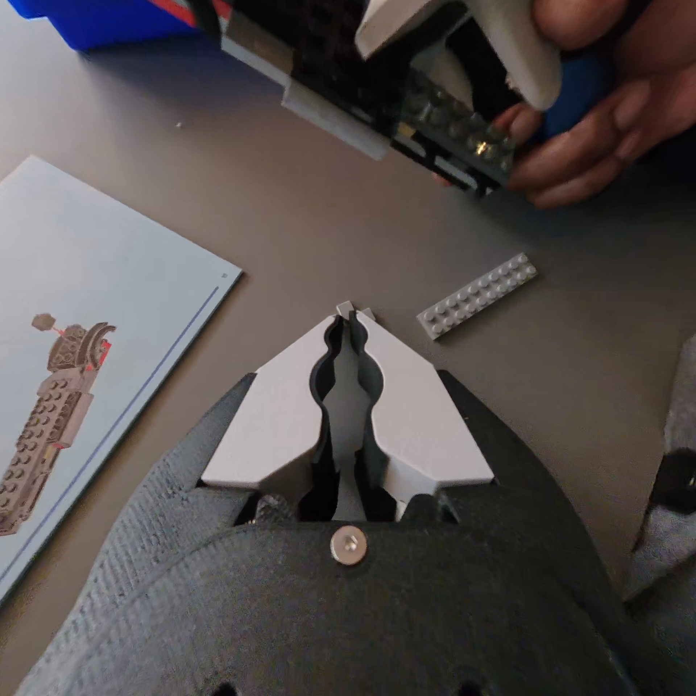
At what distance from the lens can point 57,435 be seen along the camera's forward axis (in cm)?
12.5

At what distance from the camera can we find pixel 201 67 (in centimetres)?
18.2

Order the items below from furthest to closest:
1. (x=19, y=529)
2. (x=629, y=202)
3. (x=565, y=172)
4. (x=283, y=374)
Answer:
(x=629, y=202)
(x=565, y=172)
(x=19, y=529)
(x=283, y=374)

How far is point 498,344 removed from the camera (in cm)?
16.3

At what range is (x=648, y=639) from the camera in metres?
0.129

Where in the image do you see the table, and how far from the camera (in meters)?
(301, 226), 0.166 meters

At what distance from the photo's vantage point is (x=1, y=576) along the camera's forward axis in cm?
11.1

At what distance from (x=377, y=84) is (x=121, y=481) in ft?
0.574

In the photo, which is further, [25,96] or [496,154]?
[25,96]

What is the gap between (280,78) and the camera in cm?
7.6

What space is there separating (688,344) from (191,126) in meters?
0.322

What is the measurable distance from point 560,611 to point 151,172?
9.01 inches

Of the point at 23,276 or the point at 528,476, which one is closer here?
the point at 528,476

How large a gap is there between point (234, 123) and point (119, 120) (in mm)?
63

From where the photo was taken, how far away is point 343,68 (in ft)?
0.257

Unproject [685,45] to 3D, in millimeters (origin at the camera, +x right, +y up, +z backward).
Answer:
(131, 117, -113)

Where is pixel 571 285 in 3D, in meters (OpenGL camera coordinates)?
(0.137, 0.038, -0.178)

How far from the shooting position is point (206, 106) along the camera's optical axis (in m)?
0.176
